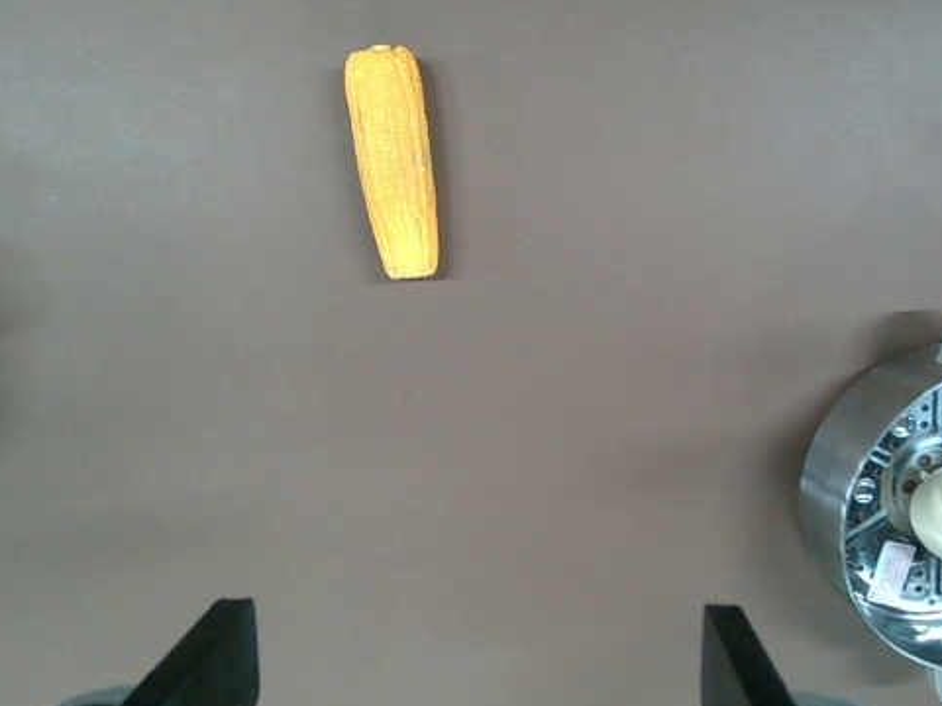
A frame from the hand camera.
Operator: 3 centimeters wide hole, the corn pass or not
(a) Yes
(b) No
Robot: (b)
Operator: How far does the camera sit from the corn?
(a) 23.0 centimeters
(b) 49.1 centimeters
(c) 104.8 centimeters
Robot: (b)
